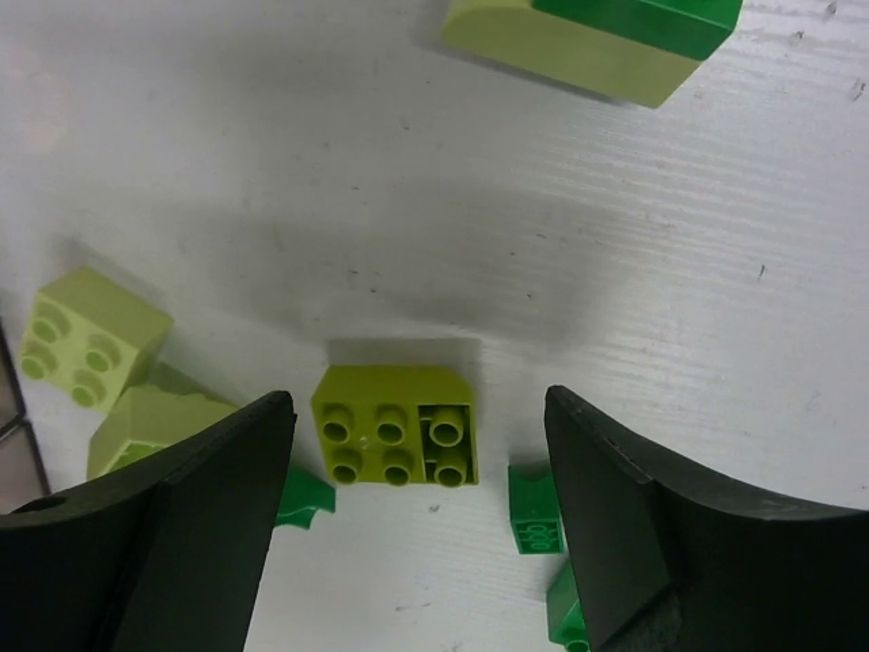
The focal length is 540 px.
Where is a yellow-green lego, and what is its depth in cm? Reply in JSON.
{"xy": [397, 427], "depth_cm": 15.5}
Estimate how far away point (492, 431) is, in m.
0.175
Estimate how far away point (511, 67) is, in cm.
12.4
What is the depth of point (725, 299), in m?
0.145
